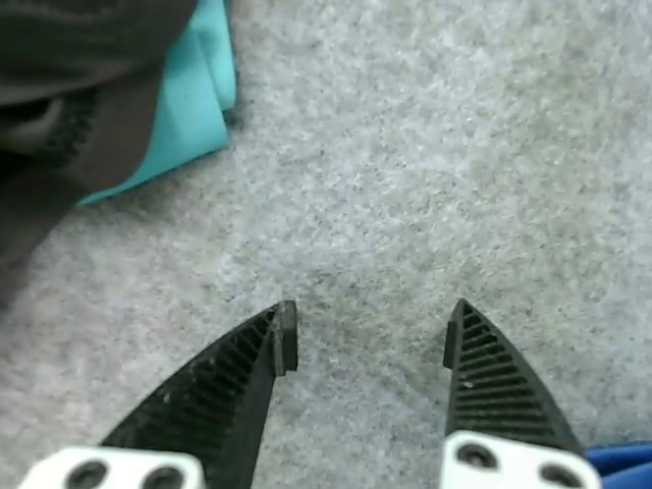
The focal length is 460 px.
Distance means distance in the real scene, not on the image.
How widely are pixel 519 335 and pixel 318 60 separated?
97mm

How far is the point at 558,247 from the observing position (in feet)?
0.441

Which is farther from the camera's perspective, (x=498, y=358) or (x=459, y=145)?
(x=459, y=145)

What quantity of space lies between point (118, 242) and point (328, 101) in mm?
67

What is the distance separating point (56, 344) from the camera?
0.416 ft

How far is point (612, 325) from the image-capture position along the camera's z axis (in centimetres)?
14.1

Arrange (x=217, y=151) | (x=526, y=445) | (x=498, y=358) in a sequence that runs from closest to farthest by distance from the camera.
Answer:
(x=526, y=445) → (x=498, y=358) → (x=217, y=151)

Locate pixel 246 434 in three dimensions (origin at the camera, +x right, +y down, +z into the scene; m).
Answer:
(-0.014, 0.038, 0.092)

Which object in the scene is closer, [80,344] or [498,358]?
[498,358]

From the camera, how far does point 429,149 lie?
0.416ft

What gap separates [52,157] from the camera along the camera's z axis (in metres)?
0.088

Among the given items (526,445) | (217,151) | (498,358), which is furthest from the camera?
(217,151)

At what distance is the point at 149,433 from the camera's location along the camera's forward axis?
0.264 feet

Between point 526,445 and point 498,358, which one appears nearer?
point 526,445

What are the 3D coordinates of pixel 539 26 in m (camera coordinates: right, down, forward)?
(0.060, -0.057, 0.124)

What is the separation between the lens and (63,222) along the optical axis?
122 millimetres

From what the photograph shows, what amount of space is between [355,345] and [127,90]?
0.288 ft

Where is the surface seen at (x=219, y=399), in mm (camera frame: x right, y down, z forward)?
(-19, 31, 91)

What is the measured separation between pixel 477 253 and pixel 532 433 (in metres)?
0.061

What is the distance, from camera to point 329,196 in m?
0.126

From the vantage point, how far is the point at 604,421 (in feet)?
0.478

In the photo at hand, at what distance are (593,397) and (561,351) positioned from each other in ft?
0.064
